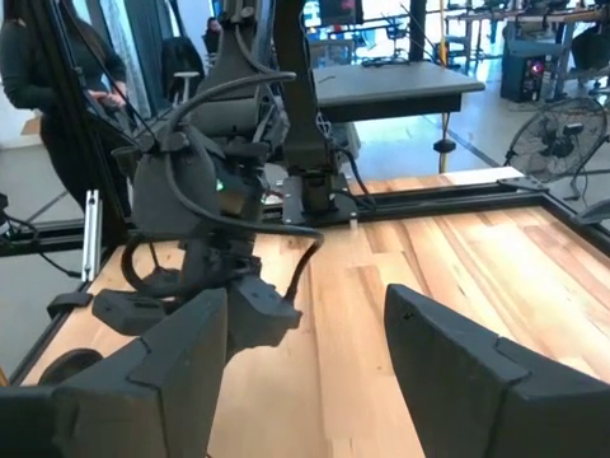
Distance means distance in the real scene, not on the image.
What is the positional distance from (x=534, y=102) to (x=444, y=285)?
4589 mm

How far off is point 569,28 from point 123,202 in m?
4.71

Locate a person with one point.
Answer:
(34, 64)

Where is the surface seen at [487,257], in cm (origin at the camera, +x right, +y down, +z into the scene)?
(24.2, 3.8, 57.1)

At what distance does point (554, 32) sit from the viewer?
14.307 ft

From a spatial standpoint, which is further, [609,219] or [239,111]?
[609,219]

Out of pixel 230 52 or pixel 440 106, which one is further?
pixel 440 106

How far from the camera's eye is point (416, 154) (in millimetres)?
3331

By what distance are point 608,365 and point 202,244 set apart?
1.271ft

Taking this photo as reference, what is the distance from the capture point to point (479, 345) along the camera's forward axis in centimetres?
7.4

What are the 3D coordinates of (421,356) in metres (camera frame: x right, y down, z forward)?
(0.024, 0.027, 0.088)

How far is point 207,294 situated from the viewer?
0.307 feet

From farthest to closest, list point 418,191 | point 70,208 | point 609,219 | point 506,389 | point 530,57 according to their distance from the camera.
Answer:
point 530,57, point 70,208, point 418,191, point 609,219, point 506,389

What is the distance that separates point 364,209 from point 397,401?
36.9 cm

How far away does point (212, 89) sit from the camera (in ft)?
1.03

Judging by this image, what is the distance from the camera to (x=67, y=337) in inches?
19.08

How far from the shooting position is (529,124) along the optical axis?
2.39 meters

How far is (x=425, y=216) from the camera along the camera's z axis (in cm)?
68.6
